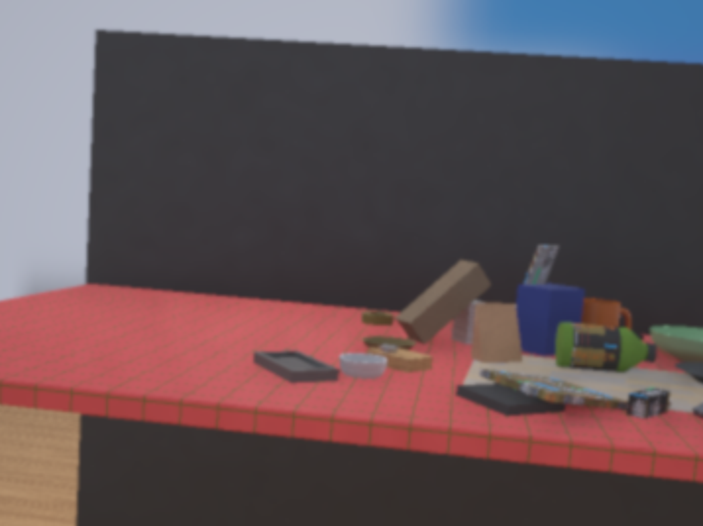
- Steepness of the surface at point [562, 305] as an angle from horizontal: 90°
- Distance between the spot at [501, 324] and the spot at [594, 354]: 14.6cm
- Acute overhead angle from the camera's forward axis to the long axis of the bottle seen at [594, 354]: 85°
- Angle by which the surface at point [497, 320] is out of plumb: 21°
